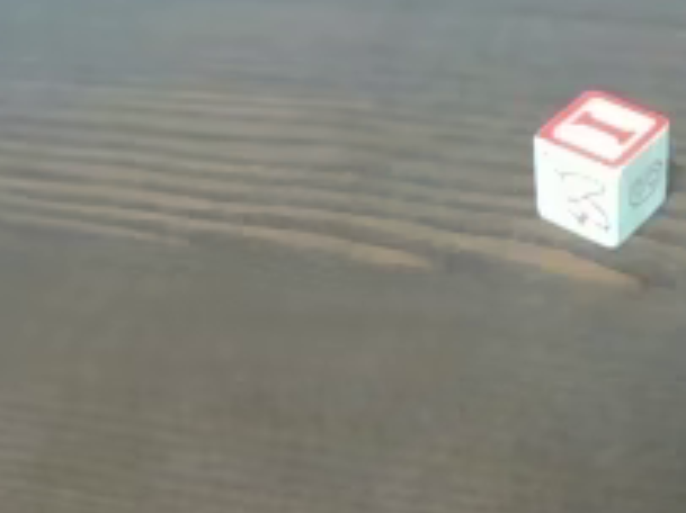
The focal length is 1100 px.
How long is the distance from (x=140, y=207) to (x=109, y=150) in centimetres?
3.7

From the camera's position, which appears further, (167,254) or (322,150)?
(322,150)

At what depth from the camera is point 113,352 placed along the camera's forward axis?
32.5 cm

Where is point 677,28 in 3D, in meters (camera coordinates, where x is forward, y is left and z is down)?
(0.406, -0.126, -0.087)

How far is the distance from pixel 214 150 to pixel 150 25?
0.093 metres

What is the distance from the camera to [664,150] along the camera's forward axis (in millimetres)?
319

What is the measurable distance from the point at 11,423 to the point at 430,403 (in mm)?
111

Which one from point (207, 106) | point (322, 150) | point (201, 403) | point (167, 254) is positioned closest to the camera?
point (201, 403)

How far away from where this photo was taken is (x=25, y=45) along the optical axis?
0.462 m

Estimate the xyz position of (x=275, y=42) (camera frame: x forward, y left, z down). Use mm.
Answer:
(437, 23, -80)

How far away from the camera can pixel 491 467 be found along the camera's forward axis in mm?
271

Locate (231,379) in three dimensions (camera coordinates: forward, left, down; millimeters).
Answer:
(309, 29, 34)

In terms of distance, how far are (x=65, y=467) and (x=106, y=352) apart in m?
0.040

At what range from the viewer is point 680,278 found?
1.011 ft

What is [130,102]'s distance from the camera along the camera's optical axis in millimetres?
420

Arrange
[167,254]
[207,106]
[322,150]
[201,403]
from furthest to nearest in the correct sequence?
1. [207,106]
2. [322,150]
3. [167,254]
4. [201,403]

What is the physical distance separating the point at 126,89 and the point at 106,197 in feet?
0.203

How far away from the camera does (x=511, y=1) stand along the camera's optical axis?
43.7 cm

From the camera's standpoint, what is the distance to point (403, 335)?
0.310m

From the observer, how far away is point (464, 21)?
0.429 meters

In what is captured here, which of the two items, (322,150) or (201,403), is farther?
(322,150)

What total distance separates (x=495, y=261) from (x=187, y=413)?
0.097 metres

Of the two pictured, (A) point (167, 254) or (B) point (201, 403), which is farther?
(A) point (167, 254)
